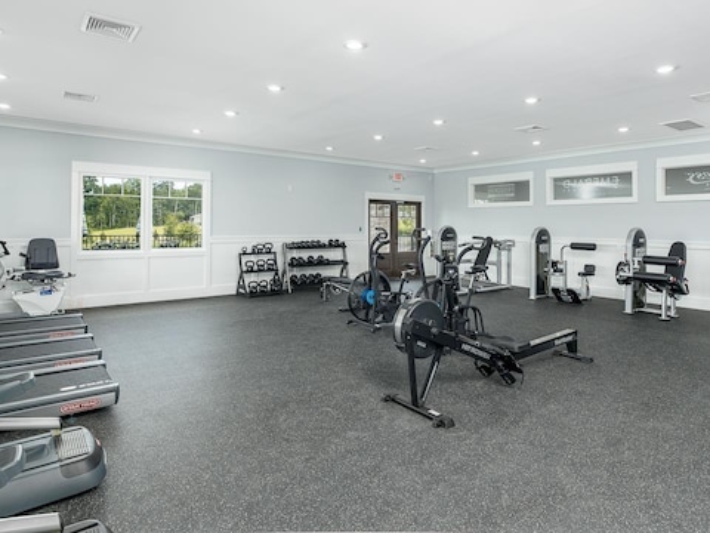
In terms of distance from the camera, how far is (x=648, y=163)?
755cm

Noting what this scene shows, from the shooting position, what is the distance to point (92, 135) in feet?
23.5

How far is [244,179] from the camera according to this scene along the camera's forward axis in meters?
8.69

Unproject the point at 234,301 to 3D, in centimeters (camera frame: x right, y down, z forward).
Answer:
(-211, 61, 808)

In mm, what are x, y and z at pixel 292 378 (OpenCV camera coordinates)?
(-542, 970, 3983)

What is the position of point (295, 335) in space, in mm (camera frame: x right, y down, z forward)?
(-718, 832, 5541)

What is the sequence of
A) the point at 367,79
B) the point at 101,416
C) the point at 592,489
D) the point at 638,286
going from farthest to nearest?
1. the point at 638,286
2. the point at 367,79
3. the point at 101,416
4. the point at 592,489

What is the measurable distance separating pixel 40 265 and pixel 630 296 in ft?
28.1

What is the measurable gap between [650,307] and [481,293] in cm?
276

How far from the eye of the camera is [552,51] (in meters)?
3.81

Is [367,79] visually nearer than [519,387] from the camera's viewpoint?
No

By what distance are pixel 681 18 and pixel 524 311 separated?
452 cm

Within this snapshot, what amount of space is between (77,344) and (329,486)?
11.5ft

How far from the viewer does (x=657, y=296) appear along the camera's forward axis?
297 inches

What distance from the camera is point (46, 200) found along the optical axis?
685 cm

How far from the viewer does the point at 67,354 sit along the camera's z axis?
402 centimetres

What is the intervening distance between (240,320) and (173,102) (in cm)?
293

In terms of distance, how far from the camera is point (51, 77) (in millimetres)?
4717

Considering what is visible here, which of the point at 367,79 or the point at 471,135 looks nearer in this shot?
the point at 367,79

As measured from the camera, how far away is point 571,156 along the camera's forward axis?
28.1 feet

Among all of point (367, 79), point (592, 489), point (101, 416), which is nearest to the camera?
point (592, 489)

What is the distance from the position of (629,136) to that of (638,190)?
1.03 metres

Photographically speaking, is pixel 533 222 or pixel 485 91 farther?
pixel 533 222
